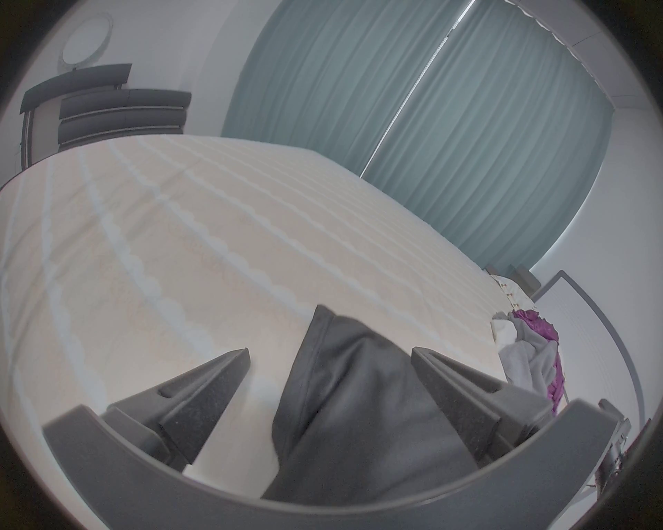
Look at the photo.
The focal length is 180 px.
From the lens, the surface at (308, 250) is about 23 centimetres away.
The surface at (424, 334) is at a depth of 21 centimetres.
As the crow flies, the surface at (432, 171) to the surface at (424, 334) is 133 centimetres.
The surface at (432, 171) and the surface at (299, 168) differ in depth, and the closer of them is the surface at (299, 168).
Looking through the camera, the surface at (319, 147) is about 130 centimetres away.
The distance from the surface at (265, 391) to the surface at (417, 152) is 149 centimetres.
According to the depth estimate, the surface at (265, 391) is 10 centimetres from the camera.
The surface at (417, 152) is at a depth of 108 centimetres.
